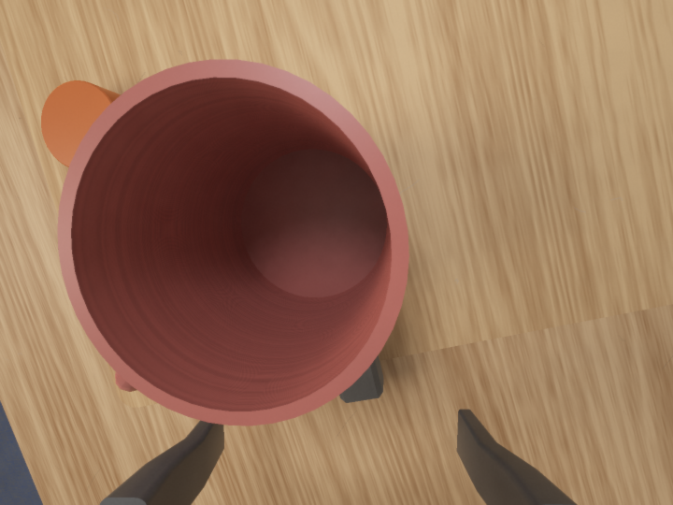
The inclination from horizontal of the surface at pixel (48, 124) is 0 degrees.
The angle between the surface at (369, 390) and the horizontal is 1 degree.
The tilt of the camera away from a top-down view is 11 degrees.
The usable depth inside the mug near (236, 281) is 11.0 cm.
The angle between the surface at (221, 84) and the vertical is 0 degrees.
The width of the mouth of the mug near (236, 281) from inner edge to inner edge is 8.3 cm.
